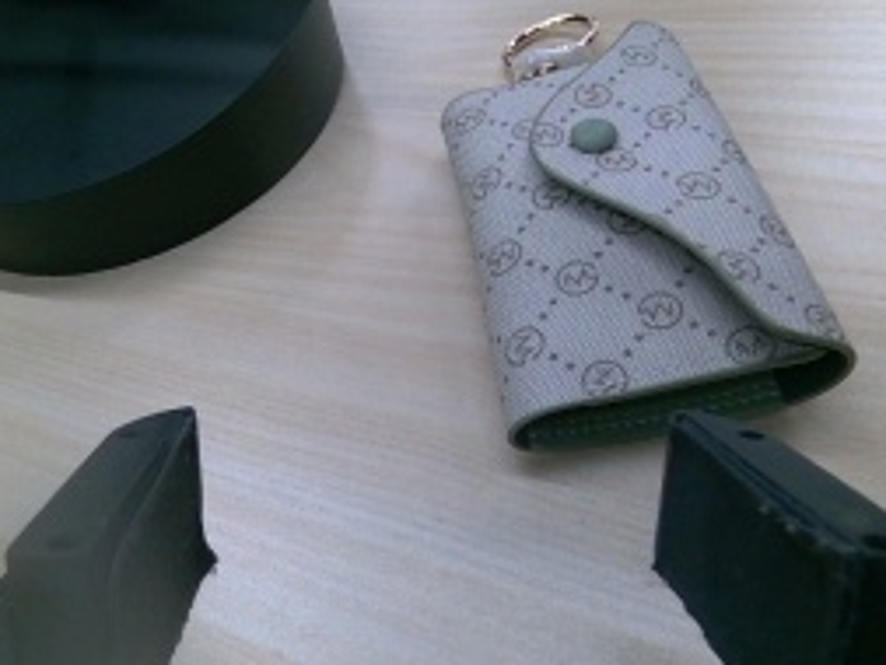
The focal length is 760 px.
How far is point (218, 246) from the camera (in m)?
0.218
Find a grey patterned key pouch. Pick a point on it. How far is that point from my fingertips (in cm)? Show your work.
Where the fingertips would meet: at (422, 471), depth ≈ 11.2 cm
Grey patterned key pouch: at (660, 316), depth ≈ 14.7 cm
Ahead = object depth - fingertip depth = 14.7 - 11.2 = 3.5 cm
Right of the fingertips ≈ 4.9 cm
Down from the fingertips ≈ -2.7 cm
Total distance = √(ahead² + right² + down²) = √(3.5² + 4.9² + (-2.7)²) = 6.6 cm
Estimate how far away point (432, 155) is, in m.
0.217
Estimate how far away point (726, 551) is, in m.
0.085
